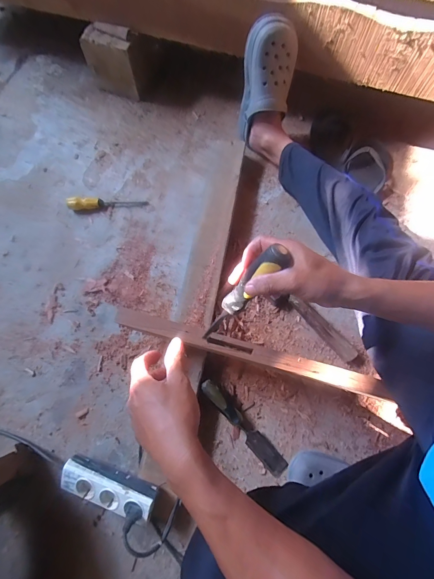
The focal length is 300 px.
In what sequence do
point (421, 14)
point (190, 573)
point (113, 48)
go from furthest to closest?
point (113, 48) → point (421, 14) → point (190, 573)

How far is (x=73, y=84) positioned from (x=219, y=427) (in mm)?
1065

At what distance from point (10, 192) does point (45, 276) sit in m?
0.272

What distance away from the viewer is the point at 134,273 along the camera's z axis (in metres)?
0.731

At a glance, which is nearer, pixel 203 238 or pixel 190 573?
pixel 190 573

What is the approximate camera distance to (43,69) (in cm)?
92.9

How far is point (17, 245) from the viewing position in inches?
30.27

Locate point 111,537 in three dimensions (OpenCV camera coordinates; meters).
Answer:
(-0.210, 0.493, 0.591)

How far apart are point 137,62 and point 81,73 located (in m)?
0.246

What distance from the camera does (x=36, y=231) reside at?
77.7 centimetres

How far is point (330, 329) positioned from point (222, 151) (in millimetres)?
532

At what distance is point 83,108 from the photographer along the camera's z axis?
35.04 inches

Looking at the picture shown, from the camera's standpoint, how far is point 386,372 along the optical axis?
497 mm

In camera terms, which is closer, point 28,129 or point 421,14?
point 421,14

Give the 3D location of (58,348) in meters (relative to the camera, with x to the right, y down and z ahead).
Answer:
(-0.368, 0.137, 0.692)

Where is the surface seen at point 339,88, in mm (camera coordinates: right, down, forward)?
(301, -491, 729)

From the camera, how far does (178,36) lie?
2.469 feet

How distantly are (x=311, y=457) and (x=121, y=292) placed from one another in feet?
1.796

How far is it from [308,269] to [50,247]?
0.686 metres

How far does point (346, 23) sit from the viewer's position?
0.598m

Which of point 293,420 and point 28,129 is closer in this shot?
point 293,420

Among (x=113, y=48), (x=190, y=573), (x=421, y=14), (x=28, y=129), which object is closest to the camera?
(x=190, y=573)

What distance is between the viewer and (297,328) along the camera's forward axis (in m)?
0.697
